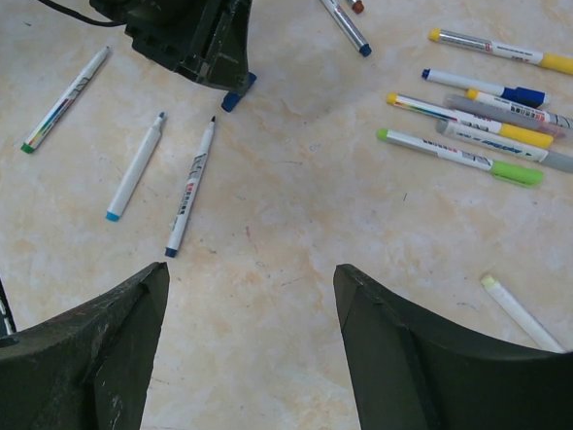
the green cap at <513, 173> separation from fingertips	11 inches.
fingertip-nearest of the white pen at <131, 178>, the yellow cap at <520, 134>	The white pen.
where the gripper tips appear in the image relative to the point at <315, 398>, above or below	Above.
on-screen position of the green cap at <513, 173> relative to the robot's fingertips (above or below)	Above.
